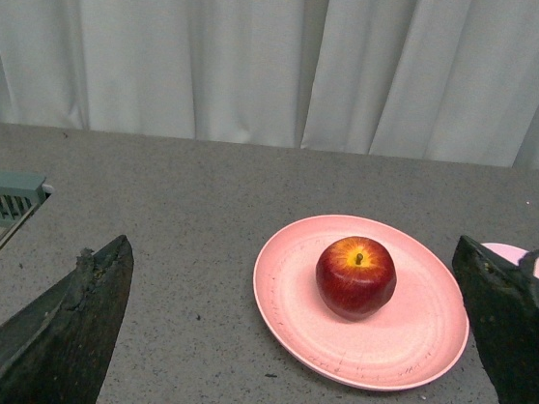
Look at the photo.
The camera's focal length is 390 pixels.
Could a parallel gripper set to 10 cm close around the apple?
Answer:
yes
